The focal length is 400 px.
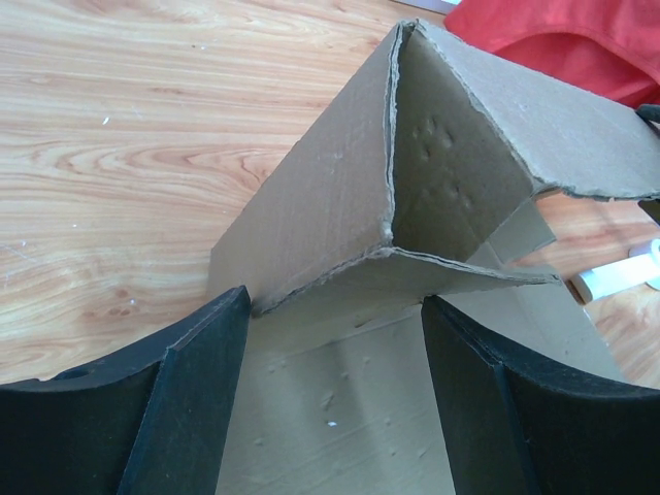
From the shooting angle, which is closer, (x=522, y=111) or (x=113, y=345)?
(x=522, y=111)

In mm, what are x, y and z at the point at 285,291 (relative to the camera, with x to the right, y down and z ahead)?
(-17, 13, 133)

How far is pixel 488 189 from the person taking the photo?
10.1cm

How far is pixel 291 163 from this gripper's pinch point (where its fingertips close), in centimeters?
5.6

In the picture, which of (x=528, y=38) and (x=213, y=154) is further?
(x=528, y=38)

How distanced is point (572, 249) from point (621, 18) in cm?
26.1

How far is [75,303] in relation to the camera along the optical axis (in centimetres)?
20.8

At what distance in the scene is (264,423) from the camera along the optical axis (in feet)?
0.71

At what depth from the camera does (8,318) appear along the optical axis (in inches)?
7.58

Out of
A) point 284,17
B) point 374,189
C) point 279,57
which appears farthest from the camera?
point 284,17

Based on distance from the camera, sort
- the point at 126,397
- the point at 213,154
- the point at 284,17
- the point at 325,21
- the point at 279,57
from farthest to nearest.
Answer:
the point at 325,21, the point at 284,17, the point at 279,57, the point at 213,154, the point at 126,397

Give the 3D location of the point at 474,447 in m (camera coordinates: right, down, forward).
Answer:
(0.032, 0.045, 0.093)

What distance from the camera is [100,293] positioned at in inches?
8.49

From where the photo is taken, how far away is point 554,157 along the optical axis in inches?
4.07

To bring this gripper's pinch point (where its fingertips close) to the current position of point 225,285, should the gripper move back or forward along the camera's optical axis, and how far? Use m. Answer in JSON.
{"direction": "forward", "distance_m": 0.051}

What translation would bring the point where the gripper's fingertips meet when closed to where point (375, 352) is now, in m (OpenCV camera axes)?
(0.027, 0.048, 0.118)

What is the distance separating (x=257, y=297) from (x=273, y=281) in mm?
15

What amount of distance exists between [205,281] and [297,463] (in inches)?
4.58

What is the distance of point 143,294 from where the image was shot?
225mm

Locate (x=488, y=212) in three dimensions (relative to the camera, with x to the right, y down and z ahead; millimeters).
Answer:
(39, -10, 102)

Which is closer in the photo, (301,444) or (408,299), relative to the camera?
(408,299)

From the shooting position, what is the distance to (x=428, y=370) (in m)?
0.28

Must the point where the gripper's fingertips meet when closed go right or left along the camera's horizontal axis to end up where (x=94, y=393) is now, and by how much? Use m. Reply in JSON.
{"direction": "left", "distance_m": 0.034}

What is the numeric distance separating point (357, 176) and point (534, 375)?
0.06 m

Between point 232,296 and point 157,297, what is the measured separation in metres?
0.11

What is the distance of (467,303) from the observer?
32.2 cm

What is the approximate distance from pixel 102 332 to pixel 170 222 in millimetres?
79
